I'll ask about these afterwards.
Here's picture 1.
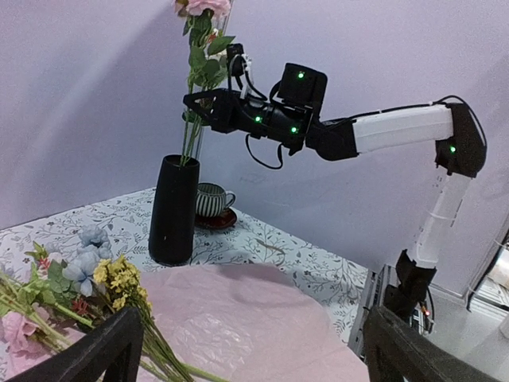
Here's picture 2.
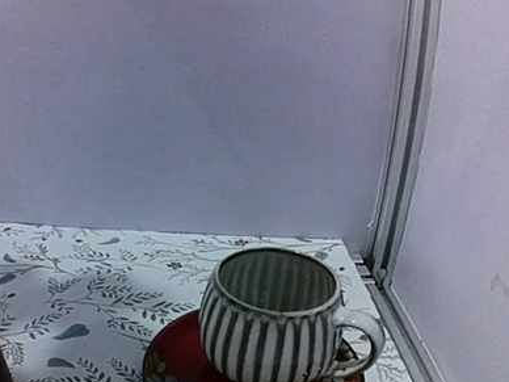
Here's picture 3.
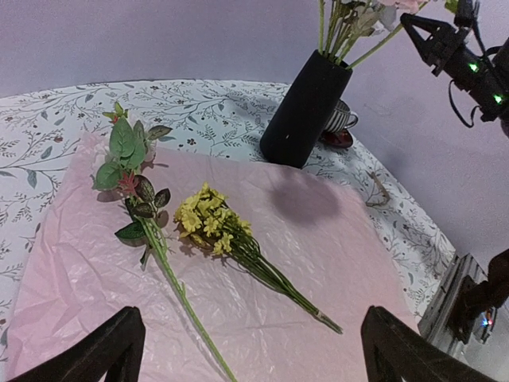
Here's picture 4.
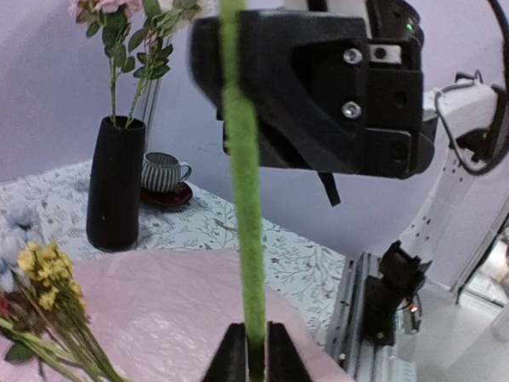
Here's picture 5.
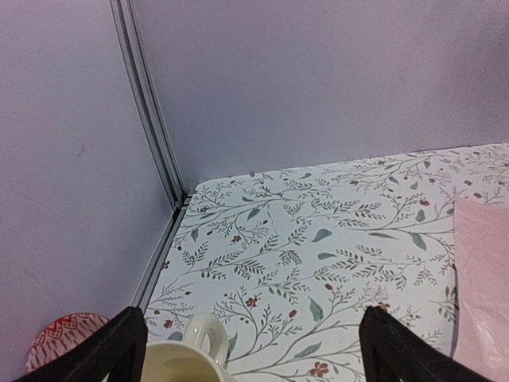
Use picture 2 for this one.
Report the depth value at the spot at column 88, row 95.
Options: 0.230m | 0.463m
0.463m
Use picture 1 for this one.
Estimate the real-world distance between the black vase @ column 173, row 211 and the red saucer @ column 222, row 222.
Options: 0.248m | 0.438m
0.248m
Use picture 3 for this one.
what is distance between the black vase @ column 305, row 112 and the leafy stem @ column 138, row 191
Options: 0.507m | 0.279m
0.279m
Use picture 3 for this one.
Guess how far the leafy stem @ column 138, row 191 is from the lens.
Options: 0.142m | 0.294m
0.294m
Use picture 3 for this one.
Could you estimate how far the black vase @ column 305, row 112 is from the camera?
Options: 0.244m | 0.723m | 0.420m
0.420m
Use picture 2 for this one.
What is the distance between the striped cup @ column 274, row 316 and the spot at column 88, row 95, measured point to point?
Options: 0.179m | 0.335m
0.335m
